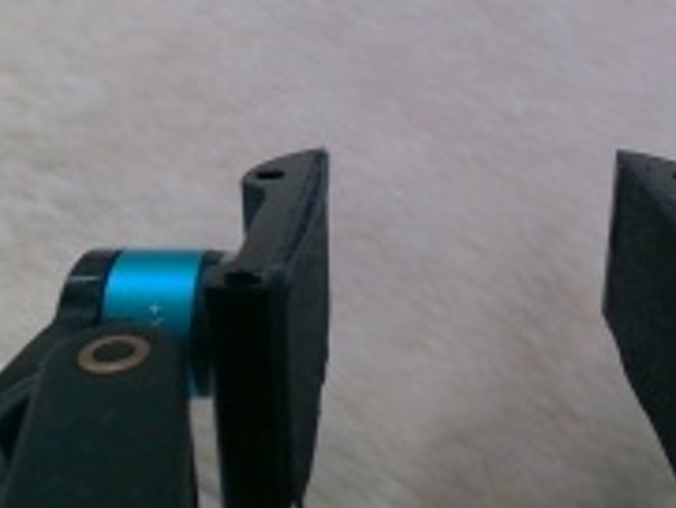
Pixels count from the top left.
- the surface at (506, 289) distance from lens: 0.15 meters
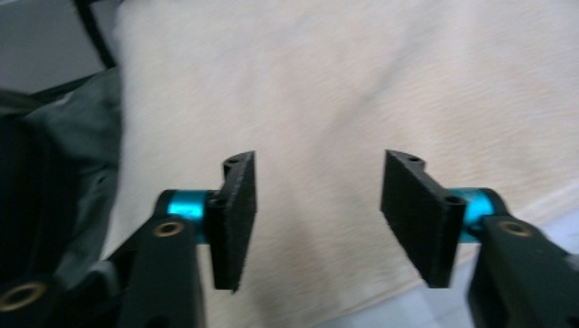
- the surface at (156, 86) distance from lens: 0.22 meters
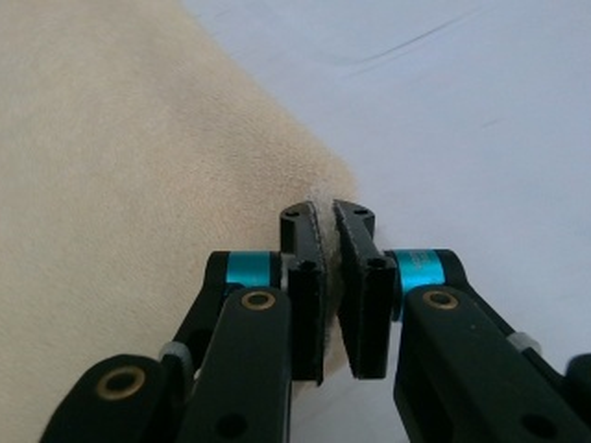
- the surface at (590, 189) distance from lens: 0.15 meters
